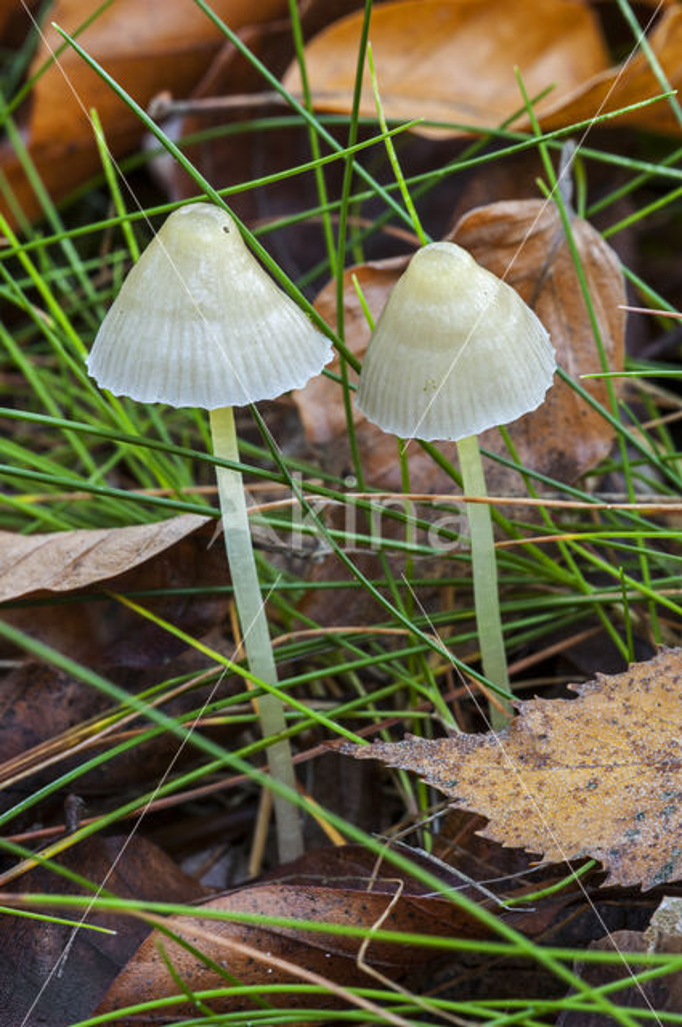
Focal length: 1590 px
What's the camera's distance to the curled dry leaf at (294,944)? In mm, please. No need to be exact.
133 millimetres or so.
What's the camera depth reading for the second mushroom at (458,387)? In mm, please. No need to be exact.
It's 134 millimetres away.
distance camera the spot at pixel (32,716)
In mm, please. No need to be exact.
That's 157 millimetres.
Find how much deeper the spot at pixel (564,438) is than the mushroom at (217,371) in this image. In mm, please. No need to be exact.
About 40 millimetres.
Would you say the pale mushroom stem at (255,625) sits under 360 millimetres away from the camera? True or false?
true
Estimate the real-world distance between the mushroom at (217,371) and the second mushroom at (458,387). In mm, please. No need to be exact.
About 20 millimetres apart.
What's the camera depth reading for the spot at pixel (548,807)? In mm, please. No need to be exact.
The camera is 130 millimetres from the spot at pixel (548,807).
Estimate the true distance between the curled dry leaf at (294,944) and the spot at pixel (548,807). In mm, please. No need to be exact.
The distance is about 24 millimetres.
